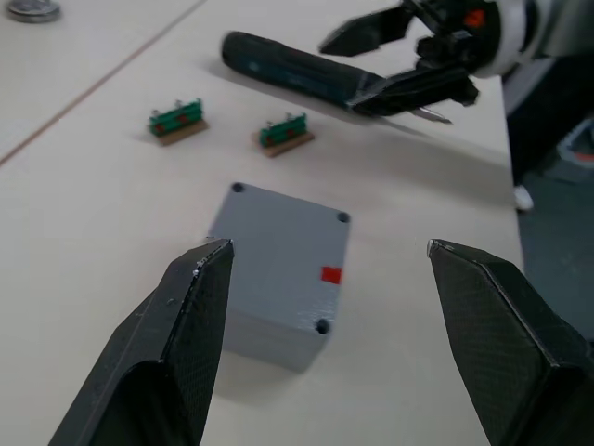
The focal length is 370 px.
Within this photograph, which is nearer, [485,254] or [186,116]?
[485,254]

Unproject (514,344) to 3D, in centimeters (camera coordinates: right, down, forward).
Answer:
(3.6, 2.0, 6.1)

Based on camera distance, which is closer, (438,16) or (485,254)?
(485,254)

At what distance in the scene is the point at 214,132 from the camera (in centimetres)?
31.3

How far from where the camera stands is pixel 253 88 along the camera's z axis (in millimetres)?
362

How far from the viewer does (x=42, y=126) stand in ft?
0.94

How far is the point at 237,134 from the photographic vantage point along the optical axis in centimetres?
31.6

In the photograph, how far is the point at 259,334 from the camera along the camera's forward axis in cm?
17.4

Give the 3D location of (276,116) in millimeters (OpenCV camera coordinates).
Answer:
(-20, -98, 340)

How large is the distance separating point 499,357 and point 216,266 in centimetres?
5.8

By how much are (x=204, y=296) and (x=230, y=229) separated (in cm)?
11.8

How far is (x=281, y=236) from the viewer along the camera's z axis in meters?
0.19

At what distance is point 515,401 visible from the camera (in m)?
0.06

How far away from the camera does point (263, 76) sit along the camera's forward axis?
13.87 inches

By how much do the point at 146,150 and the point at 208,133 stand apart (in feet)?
0.17

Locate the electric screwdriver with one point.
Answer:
[307,77]

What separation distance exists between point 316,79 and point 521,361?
1.059 ft

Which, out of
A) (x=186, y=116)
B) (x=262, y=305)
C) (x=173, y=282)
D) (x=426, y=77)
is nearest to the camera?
(x=173, y=282)
